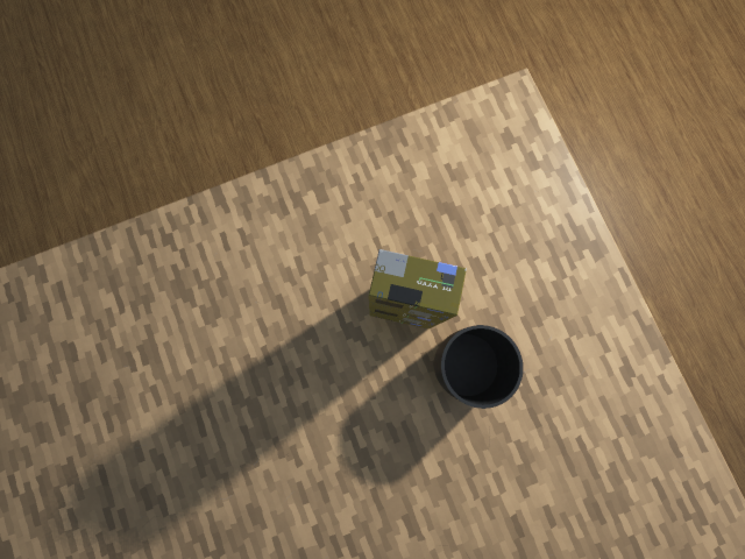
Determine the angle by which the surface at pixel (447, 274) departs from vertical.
90°

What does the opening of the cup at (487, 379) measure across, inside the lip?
8.1 cm

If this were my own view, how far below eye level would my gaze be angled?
81°

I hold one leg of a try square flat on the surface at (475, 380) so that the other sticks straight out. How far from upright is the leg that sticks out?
0°

